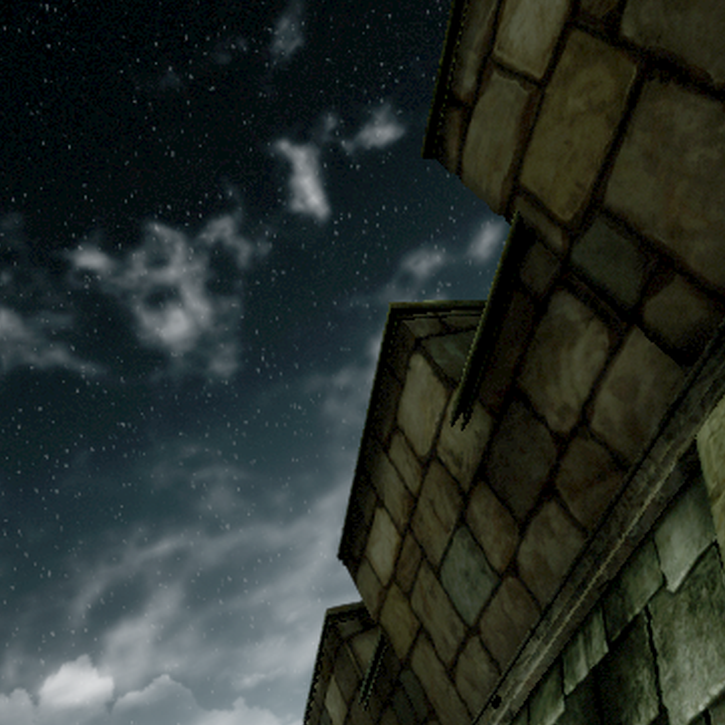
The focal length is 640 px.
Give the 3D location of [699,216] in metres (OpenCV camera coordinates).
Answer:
(1.06, -0.46, 1.92)

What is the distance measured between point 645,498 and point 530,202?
1.26m

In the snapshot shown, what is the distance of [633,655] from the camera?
6.42 feet

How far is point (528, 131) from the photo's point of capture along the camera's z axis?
2563mm

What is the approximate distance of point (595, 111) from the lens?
223cm

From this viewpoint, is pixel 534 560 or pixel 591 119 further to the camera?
pixel 534 560

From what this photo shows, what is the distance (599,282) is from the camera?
2362mm

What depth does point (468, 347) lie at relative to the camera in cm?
374

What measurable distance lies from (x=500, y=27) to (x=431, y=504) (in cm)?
260

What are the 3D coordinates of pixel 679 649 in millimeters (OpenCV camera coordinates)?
(888, 800, 1701)

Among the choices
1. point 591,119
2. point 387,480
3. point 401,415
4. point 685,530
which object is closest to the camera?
point 685,530

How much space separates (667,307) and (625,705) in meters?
1.30

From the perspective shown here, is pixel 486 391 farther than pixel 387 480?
No

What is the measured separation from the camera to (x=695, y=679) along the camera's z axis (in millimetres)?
1578

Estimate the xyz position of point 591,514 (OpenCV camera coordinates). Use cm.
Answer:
(97, 64, 262)

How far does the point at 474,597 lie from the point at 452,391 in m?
1.21

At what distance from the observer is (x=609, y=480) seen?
2482mm

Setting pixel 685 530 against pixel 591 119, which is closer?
pixel 685 530

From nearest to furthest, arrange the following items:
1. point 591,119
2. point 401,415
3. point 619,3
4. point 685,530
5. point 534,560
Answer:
1. point 685,530
2. point 619,3
3. point 591,119
4. point 534,560
5. point 401,415

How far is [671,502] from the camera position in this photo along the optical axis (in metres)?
1.92

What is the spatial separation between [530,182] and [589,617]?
5.67 ft

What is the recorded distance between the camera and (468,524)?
11.7 feet

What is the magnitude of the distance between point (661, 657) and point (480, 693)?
2.29 metres
